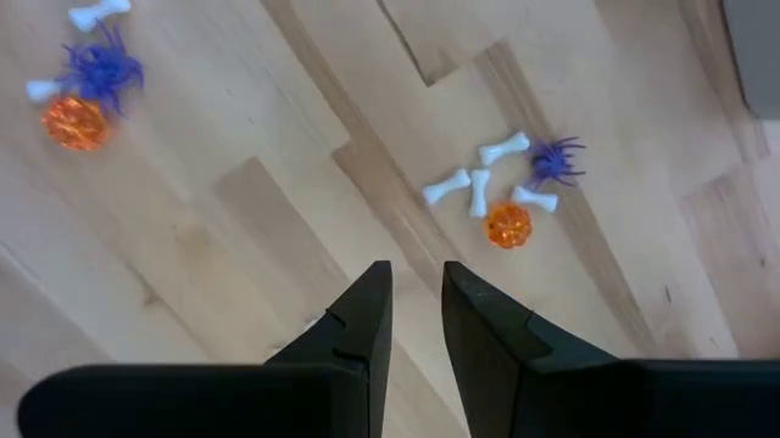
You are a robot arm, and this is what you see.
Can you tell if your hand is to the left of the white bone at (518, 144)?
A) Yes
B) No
A)
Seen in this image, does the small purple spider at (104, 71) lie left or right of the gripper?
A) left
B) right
A)
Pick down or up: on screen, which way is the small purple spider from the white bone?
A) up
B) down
A)
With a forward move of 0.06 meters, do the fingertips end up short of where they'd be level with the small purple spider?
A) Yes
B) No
A)
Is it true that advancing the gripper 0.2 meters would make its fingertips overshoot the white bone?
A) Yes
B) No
A)
